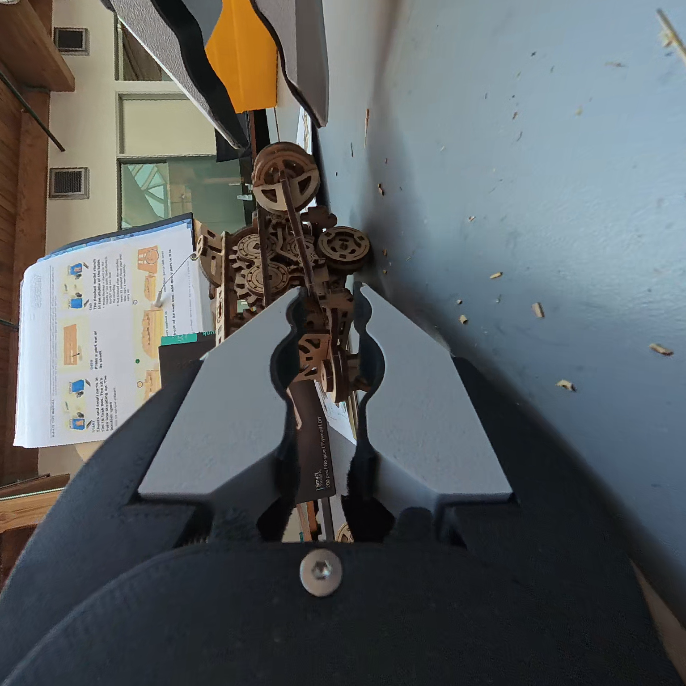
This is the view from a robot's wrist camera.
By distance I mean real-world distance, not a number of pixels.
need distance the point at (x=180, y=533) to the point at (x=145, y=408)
0.032 m.
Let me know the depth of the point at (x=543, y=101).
0.068 m.
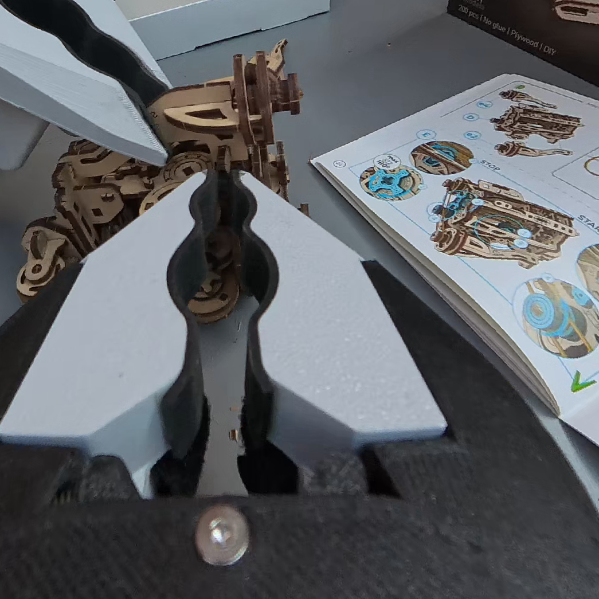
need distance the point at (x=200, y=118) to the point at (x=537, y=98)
0.213 m.
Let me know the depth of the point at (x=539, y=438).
0.074 m.
